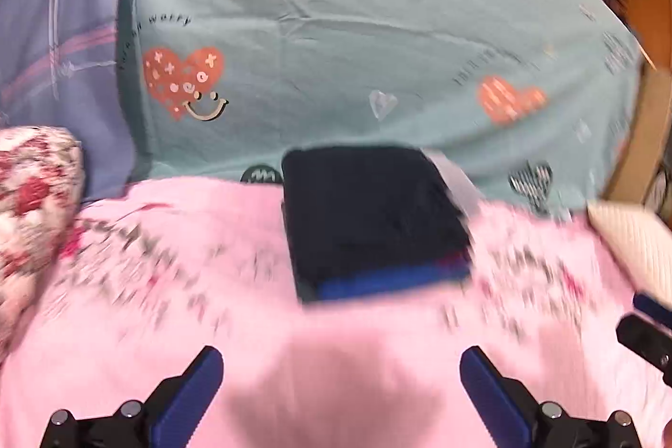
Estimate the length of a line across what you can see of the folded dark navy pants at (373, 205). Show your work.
True size ≈ 17.1 cm
Endpoints: (367, 147), (383, 291)
Apparent size = sqrt((383 - 367)^2 + (291 - 147)^2) = 145 px
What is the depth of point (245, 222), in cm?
41.2
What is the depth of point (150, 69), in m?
0.323
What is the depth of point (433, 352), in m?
0.300
